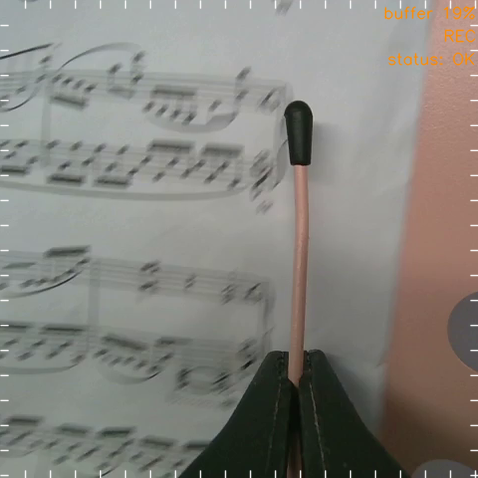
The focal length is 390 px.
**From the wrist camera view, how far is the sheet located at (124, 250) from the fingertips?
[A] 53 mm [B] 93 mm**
[A]

